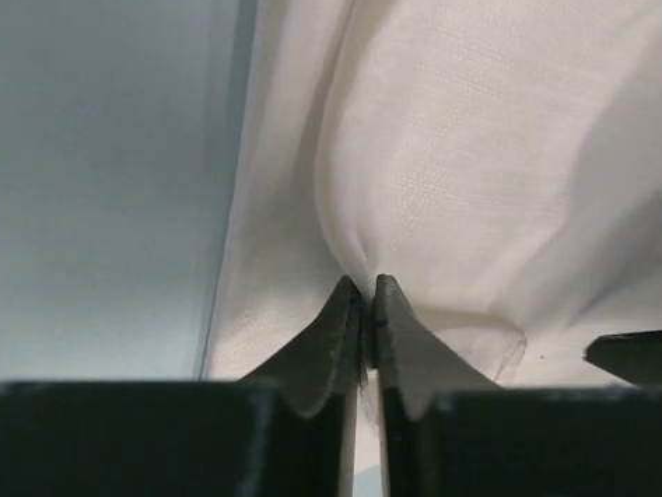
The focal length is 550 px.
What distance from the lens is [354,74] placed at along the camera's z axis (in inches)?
4.46

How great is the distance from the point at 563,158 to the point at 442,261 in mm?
48

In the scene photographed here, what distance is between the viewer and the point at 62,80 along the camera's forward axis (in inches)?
3.67

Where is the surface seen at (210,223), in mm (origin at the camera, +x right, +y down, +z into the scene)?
(-27, -6, 127)

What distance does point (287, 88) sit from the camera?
0.109 m

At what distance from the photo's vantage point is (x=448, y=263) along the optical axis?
0.168m

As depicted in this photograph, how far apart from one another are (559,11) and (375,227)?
0.070 metres

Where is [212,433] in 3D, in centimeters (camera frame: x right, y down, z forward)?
(-0.7, 1.1, 3.4)

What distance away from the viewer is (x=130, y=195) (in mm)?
113

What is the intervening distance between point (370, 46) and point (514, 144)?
58 millimetres

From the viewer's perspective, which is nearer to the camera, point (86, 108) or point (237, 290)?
point (86, 108)

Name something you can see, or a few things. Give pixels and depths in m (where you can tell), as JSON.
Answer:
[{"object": "cloth", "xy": [368, 284]}, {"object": "napkin", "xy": [536, 119], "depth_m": 0.145}]

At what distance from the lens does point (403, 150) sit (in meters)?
0.133

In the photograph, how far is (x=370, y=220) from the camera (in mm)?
143

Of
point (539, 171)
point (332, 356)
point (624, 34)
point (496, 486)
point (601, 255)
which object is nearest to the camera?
point (496, 486)

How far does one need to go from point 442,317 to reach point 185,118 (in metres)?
0.114

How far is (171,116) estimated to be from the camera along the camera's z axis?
0.106 meters

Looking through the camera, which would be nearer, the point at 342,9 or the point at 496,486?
the point at 496,486
